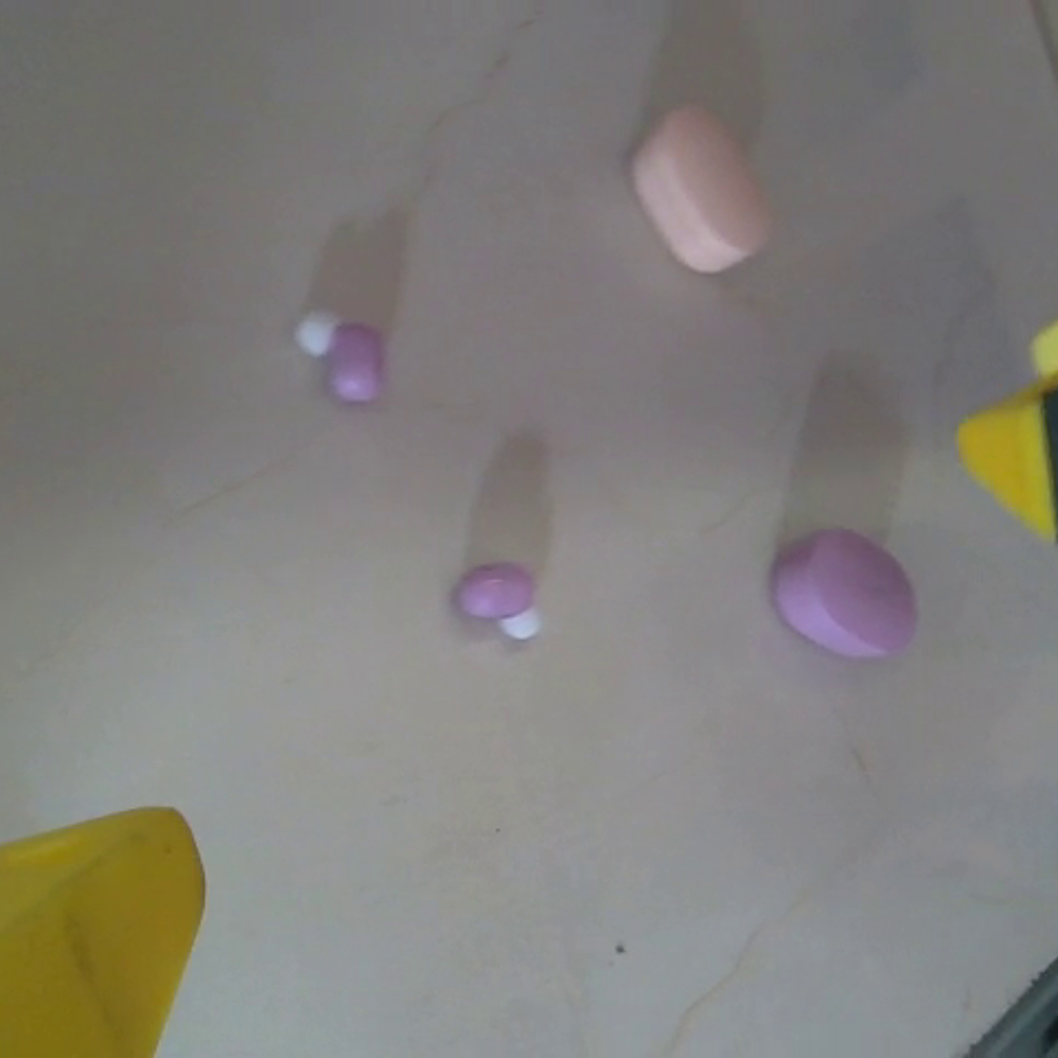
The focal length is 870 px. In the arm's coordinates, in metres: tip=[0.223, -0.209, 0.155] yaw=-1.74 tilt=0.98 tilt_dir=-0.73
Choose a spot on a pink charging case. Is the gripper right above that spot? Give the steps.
Pink charging case: pixel (699, 188)
Spot straight below the gripper: (256, 840)
Offset right in the picture ~ 0.119 m
Offset up in the picture ~ 0.221 m
Picture right, in the arm's axes = (cos(yaw), sin(yaw)) = (cos(-1.74), sin(-1.74)) = (-0.168, -0.986)
Picture up, in the arm's axes = (-sin(yaw), cos(yaw)) = (0.986, -0.168)
Move = offset right * picture right + offset up * picture up = 0.119 * (-0.168, -0.986) + 0.221 * (0.986, -0.168) = (0.198, -0.154) m
Goal = tip + move = (0.223, -0.209) + (0.198, -0.154) = (0.421, -0.363) m
Length of the move = sqrt(0.198**2 + (-0.154)**2) = 0.251 m
Lined up (within 0.02 m)? 0.251 >= 0.02, so no
